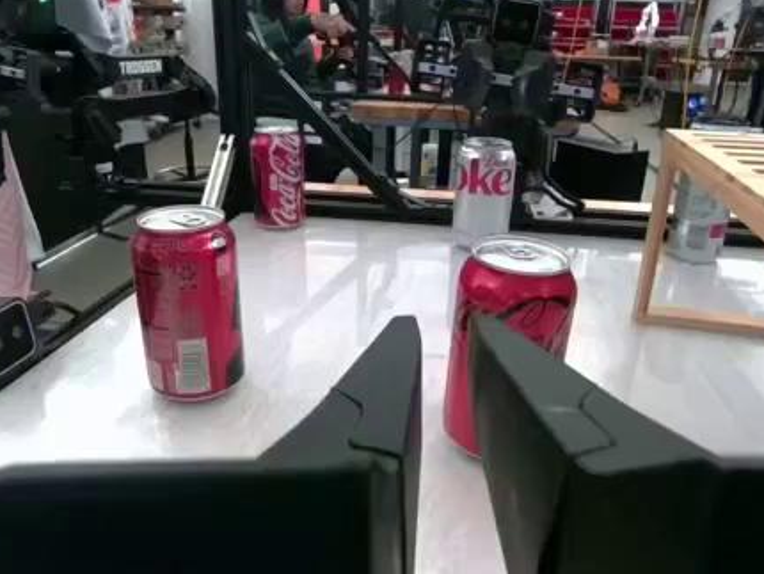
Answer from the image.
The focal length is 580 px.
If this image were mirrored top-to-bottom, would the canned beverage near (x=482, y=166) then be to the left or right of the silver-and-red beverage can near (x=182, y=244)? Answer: right
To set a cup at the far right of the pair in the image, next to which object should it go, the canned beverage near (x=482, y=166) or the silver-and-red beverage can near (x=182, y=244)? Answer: the canned beverage
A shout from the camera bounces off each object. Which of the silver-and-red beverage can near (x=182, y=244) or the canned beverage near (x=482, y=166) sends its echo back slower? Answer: the canned beverage
